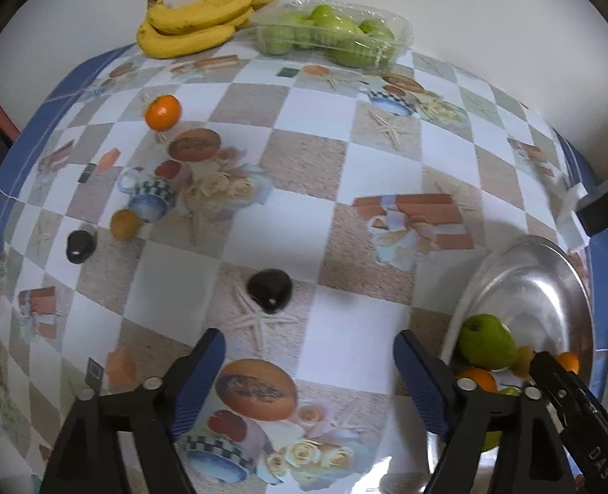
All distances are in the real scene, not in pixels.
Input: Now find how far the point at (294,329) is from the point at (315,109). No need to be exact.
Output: Approximately 0.19 m.
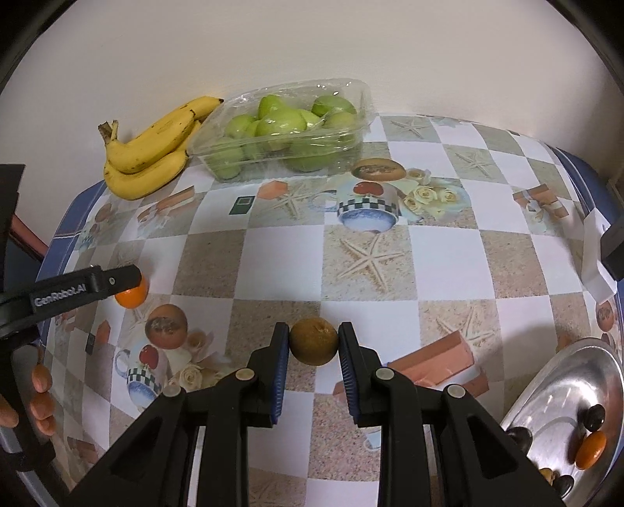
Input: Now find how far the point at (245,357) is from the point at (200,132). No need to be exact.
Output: Approximately 0.24 m.
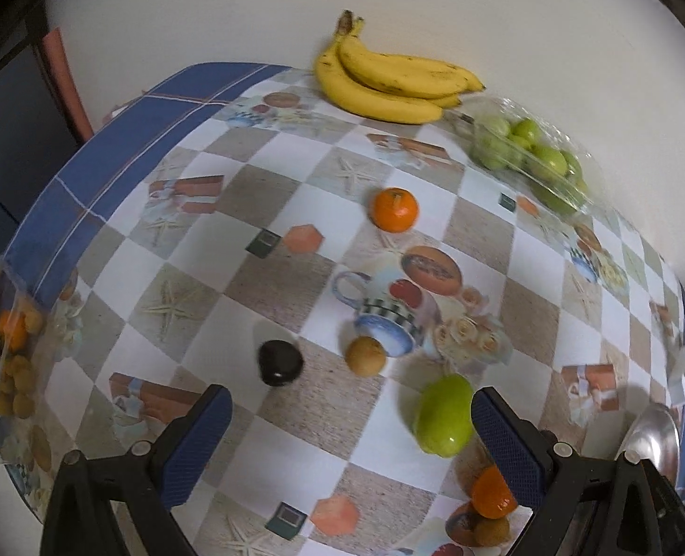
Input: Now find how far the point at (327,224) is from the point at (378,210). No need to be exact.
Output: Approximately 0.04 m.
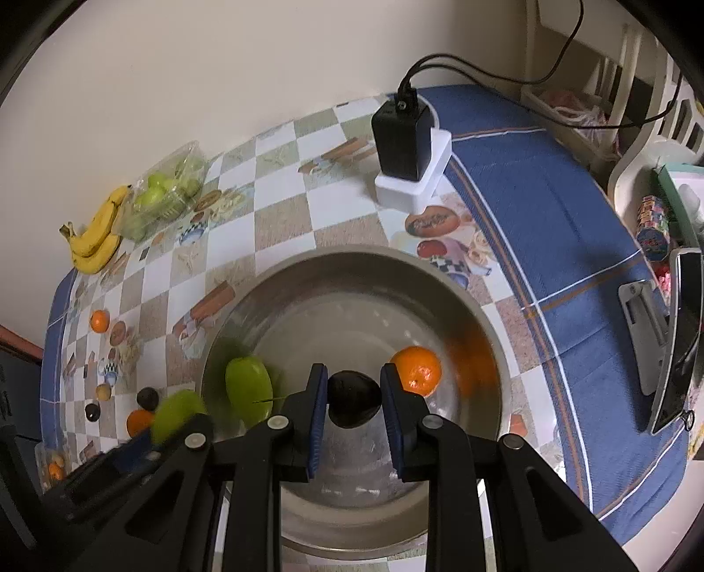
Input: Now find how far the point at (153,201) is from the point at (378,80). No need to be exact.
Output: Approximately 0.40 m.
